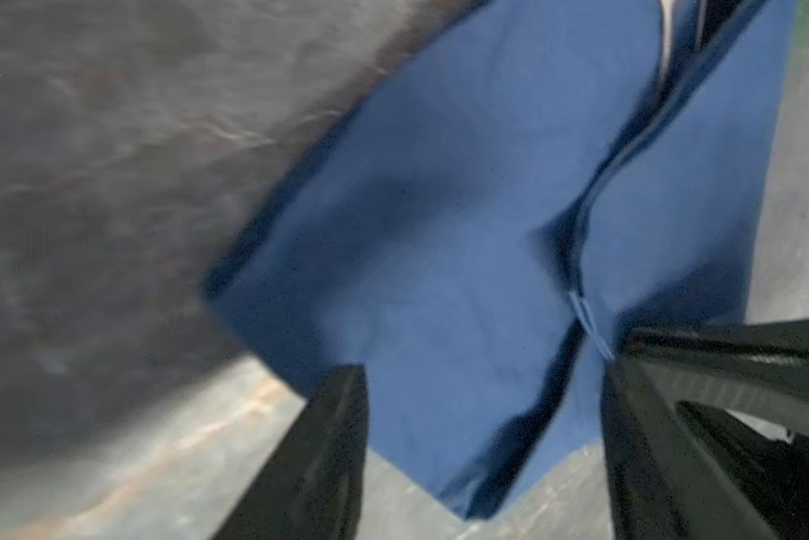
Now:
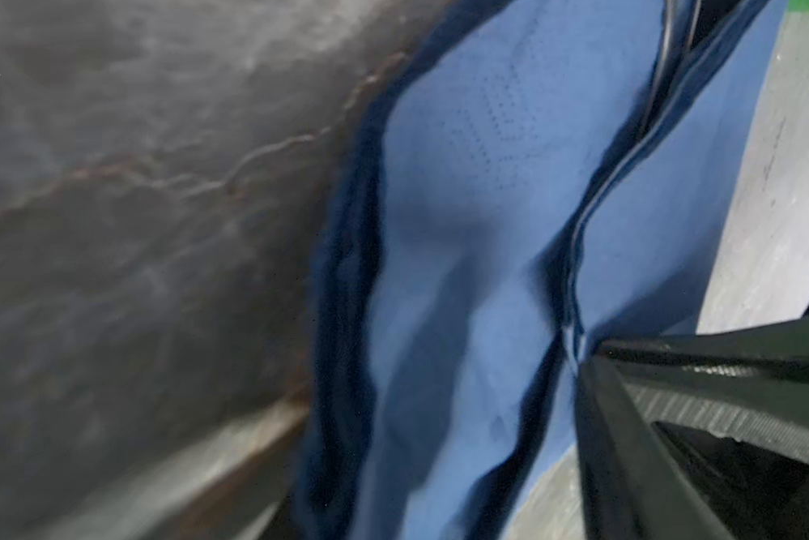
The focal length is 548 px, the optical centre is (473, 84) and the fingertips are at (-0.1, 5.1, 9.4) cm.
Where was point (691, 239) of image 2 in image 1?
[712, 232]
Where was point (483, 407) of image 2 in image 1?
[494, 352]
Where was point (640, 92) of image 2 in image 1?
[643, 92]
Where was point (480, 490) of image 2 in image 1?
[503, 437]
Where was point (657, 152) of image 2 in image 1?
[658, 144]
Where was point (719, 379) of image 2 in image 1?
[743, 362]
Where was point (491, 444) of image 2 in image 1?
[506, 389]
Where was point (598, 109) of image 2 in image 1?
[593, 105]
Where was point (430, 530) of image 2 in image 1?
[452, 459]
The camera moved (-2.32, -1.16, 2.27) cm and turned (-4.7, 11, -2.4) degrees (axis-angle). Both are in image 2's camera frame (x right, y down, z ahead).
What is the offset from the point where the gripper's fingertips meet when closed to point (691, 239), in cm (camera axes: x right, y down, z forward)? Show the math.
Match in image 1: (712, 232)
Lens distortion: small
With the camera's turn undone = (712, 232) rotated by (4.7, -11, 2.4) degrees = (587, 184)
Disparity in x = 587 - 691 = -104 px
Pixels from centre = 587 - 473 = 114 px
Depth = (focal length * move right - pixels from centre * move ahead) / disparity = (548 * (-2.32) - 114 * 2.27) / (-104) = (-1271.36 - 258.78) / (-104) = -1530.14 / (-104) = 14.7 cm
Right of the camera ~ 5.8 cm
Down from the camera ~ 3.9 cm
Offset = (right, down, depth) - fingertips = (5.8, 3.9, 14.7) - (-0.1, 5.1, 9.4) = (5.9, -1.2, 5.3) cm
Between the fingers? no
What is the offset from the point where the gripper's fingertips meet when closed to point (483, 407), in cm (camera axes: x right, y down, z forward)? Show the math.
Match in image 1: (494, 352)
Lens distortion: small
With the camera's turn undone = (494, 352) rotated by (4.7, -11, 2.4) degrees = (379, 300)
Disparity in y = 300 - 407 = -107 px
Pixels from centre = 300 - 84 = 216 px
Depth = (focal length * move down - pixels from centre * move ahead) / disparity = (548 * (-1.16) - 216 * 2.27) / (-107) = (-635.68 - 490.32) / (-107) = -1126 / (-107) = 10.5 cm
Right of the camera ~ 0.2 cm
Down from the camera ~ 5.7 cm
Offset = (right, down, depth) - fingertips = (0.2, 5.7, 10.5) - (-0.1, 5.1, 9.4) = (0.3, 0.6, 1.1) cm
Between the fingers? maybe
